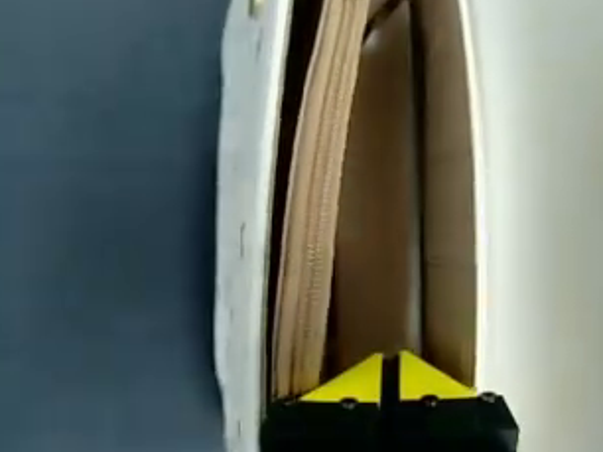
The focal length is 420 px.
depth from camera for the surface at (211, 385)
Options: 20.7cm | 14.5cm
20.7cm
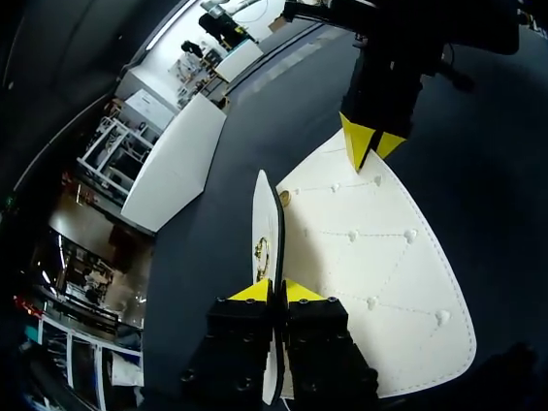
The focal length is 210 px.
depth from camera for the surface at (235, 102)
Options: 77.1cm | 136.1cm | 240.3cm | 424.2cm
77.1cm
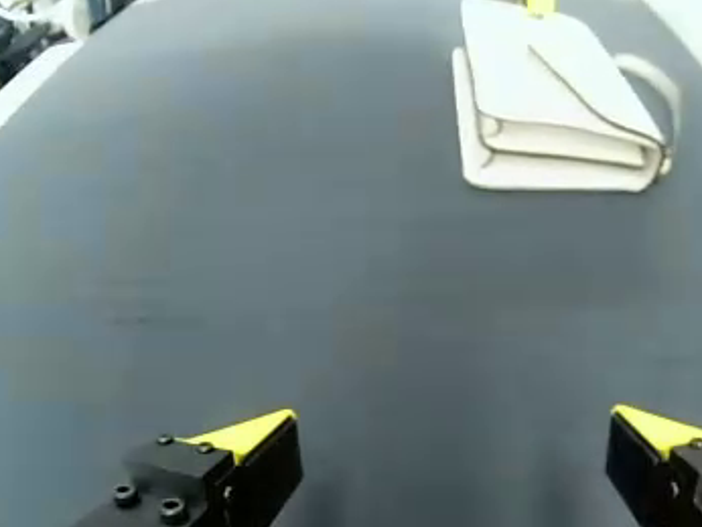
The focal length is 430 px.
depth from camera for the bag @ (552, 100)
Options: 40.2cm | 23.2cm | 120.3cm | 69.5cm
23.2cm
